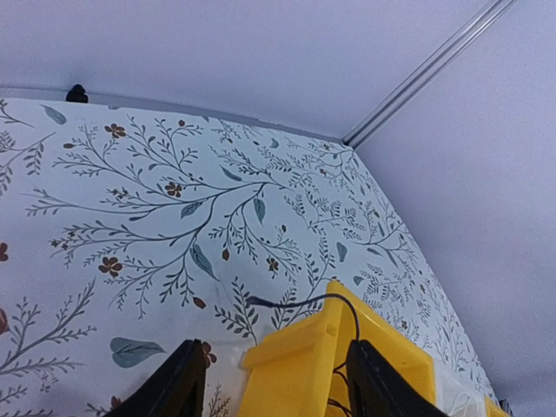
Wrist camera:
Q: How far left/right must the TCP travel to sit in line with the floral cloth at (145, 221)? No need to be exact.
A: left: 9 cm
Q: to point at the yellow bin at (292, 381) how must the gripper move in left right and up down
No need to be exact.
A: right: 1 cm, down: 5 cm
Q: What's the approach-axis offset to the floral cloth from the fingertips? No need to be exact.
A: 11 cm
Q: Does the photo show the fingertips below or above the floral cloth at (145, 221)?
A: below
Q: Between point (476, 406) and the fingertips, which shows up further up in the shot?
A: the fingertips
